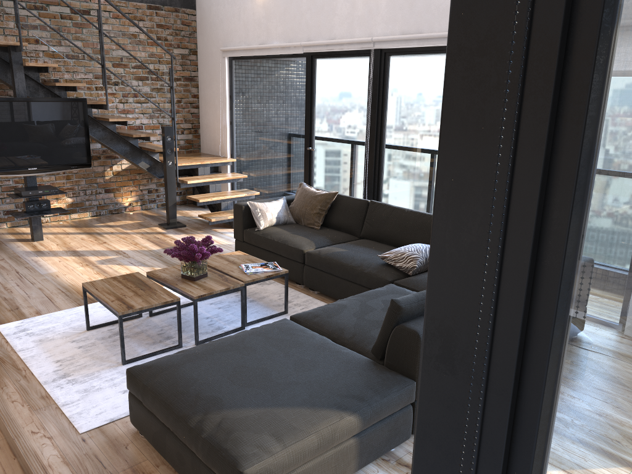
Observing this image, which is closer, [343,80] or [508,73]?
[508,73]

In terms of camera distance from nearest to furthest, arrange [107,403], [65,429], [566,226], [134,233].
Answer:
[566,226] < [65,429] < [107,403] < [134,233]

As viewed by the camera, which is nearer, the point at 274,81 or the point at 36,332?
the point at 36,332

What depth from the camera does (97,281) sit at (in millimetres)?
3762

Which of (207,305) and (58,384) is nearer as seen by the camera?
(58,384)

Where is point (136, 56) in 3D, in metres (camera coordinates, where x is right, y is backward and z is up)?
(-2.00, -6.07, 2.10)

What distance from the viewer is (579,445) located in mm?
637

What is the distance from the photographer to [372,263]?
423 cm

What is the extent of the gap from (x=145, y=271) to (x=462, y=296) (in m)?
4.73

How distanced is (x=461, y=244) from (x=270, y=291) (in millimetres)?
4042

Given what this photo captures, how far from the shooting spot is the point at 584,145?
562 millimetres

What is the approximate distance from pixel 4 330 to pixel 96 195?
358 centimetres

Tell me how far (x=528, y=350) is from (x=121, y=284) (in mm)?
3448

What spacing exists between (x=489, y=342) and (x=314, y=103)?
5.73 m

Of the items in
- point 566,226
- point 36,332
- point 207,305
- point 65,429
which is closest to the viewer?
point 566,226

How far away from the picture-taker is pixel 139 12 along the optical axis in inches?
273

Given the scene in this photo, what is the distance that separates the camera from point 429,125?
198 inches

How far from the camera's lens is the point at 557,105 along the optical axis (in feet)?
1.87

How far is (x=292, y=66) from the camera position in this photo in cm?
627

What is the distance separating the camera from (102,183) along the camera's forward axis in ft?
23.3

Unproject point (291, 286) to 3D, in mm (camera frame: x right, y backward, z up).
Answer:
(-213, -4791, -356)

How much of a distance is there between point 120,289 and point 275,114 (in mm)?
3642

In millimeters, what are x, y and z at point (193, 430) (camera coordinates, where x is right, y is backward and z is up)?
(-493, -2203, -745)
